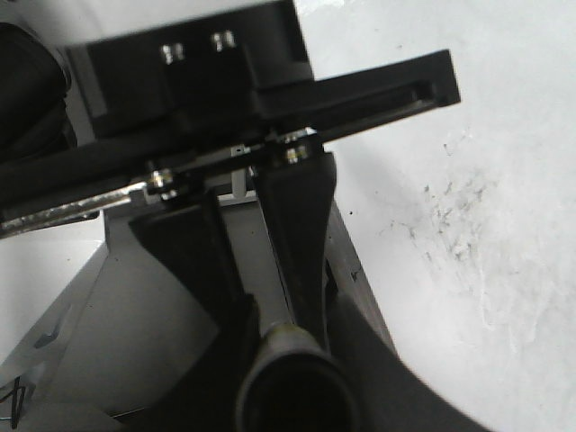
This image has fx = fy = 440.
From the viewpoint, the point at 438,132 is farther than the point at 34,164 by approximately 0.159 m.
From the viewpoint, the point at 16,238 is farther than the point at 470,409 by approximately 0.179 m.
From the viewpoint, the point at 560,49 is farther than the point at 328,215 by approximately 0.102 m.
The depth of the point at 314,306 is 0.144 m.
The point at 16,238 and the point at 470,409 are 0.386 m apart.
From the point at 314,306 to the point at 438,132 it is 0.179 m.
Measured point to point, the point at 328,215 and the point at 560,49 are 0.192 m apart.
